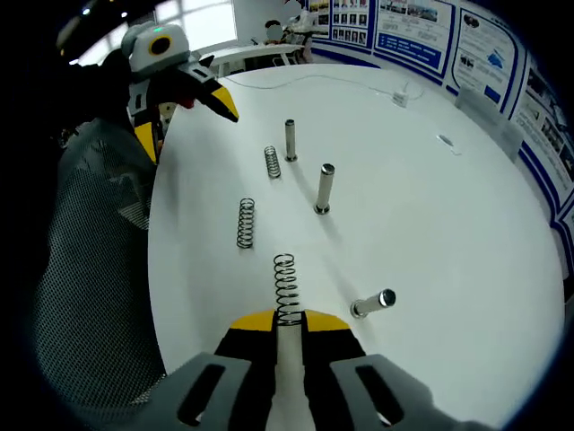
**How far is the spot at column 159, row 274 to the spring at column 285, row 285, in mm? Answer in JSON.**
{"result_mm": 138}

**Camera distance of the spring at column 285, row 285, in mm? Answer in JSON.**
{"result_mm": 160}

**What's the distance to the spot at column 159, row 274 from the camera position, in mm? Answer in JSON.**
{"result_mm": 164}

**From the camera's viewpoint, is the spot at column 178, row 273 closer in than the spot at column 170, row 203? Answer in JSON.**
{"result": true}

